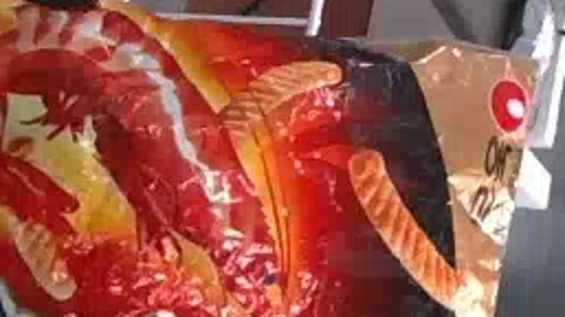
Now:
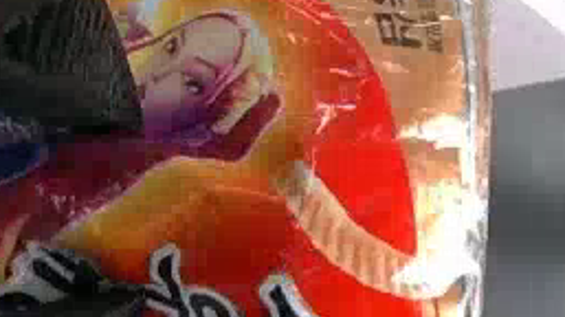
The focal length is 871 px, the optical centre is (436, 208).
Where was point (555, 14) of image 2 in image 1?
hidden
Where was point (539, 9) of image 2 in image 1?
hidden
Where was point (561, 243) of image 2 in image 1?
out of view
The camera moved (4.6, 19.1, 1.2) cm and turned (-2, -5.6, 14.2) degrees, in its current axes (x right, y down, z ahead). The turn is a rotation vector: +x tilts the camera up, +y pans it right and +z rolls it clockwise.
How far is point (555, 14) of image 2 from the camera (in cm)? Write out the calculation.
Match in image 1: hidden, so can't triangulate
Depth ≈ 196.6 cm
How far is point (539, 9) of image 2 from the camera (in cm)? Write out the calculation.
Match in image 1: hidden, so can't triangulate
Depth ≈ 188.4 cm
